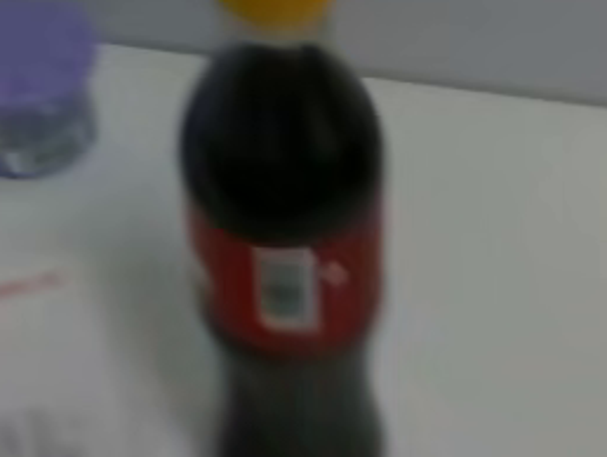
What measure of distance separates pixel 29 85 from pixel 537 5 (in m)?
0.23

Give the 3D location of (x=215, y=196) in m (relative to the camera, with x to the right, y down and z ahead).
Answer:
(-0.027, -0.010, 0.433)

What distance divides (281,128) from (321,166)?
0.02 meters

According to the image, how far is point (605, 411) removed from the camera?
57.1 cm

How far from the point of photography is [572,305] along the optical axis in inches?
23.97

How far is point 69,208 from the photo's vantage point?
25.63 inches

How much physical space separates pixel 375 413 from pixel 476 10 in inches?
8.56

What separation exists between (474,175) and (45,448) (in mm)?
241

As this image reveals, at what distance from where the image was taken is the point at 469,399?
575 millimetres

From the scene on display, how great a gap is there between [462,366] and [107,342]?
0.475ft

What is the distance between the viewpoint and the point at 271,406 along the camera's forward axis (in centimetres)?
49.7

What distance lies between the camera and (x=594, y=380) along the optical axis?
582 mm

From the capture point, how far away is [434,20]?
671 millimetres

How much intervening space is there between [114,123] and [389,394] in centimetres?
21.0

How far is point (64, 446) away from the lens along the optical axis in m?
0.54

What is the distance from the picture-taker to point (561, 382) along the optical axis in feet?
1.91

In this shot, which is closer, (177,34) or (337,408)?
(337,408)

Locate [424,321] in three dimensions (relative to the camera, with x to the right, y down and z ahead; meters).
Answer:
(0.051, 0.039, 0.600)

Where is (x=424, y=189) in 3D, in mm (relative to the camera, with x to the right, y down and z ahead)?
(56, -18, 654)
